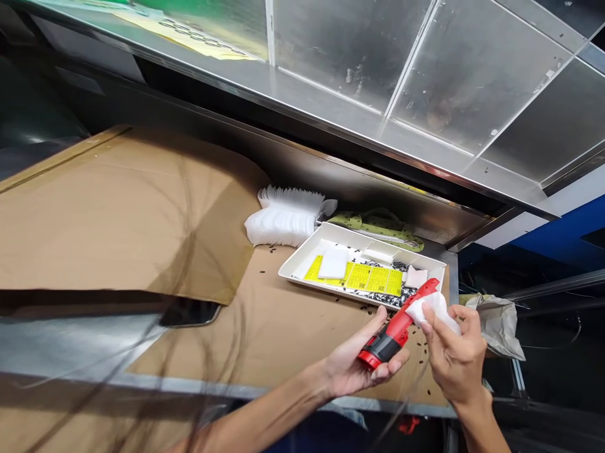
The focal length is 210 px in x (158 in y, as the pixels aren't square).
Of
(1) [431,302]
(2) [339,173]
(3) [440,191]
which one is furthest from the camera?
(2) [339,173]

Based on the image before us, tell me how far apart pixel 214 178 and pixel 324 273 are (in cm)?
36.2

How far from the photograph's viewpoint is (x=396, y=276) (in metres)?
0.544

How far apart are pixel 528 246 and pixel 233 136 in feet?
3.354

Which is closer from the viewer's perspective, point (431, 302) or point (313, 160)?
point (431, 302)

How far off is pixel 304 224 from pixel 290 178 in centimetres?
20.7

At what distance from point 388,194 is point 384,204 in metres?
0.079

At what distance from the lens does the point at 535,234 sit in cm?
42.3

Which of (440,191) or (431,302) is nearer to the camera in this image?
(431,302)

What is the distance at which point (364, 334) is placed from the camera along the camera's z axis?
243 millimetres

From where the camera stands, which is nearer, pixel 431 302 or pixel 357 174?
pixel 431 302

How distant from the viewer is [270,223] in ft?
1.878

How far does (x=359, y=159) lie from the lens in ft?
1.871

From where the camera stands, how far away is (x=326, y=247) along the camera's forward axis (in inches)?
24.52

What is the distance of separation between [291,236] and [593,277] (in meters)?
0.966

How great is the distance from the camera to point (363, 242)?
24.55 inches

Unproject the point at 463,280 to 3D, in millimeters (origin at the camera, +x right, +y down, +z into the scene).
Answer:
(1048, 535, 1164)

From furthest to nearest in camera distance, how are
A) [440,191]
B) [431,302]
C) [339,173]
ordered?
[339,173], [440,191], [431,302]

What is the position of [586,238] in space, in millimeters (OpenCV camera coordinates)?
(854, 54, 338)

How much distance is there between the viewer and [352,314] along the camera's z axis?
0.504 metres

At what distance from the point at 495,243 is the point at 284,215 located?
2.251 feet

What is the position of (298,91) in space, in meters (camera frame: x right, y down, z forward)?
(-0.008, -0.335, 0.439)

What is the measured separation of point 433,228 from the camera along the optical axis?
0.622 m
